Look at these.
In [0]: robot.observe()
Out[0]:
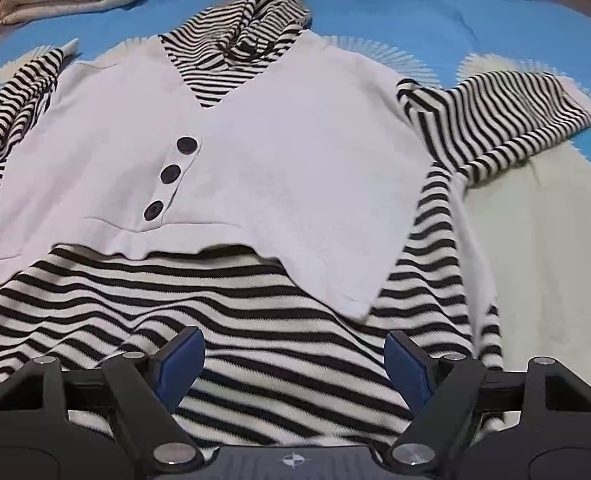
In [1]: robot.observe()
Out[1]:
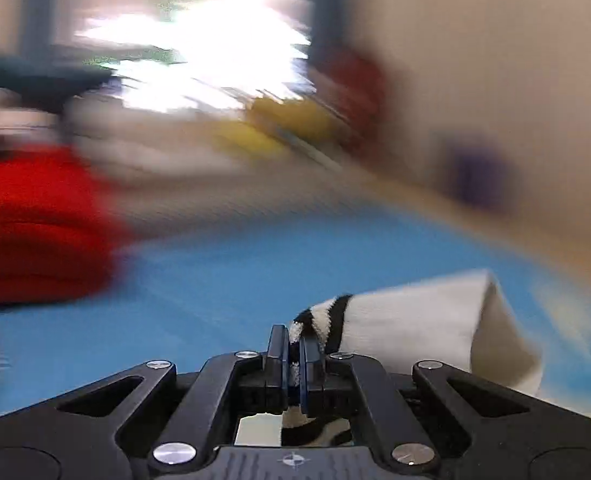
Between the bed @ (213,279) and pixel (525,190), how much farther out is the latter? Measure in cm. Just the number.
32.4
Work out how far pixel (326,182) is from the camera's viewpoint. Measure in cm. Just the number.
143.6
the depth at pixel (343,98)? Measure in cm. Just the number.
143.4
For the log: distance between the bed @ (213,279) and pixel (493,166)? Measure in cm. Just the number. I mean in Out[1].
92.0
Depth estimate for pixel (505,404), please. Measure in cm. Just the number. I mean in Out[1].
7.2
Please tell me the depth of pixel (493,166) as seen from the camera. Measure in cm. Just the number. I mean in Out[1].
114.1
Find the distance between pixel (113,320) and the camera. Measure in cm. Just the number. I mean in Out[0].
28.4
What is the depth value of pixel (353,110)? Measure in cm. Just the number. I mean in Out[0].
44.1
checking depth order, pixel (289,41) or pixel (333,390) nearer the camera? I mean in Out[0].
pixel (333,390)
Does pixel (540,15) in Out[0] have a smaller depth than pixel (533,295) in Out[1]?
no
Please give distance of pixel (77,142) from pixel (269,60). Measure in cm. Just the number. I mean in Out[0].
29.2
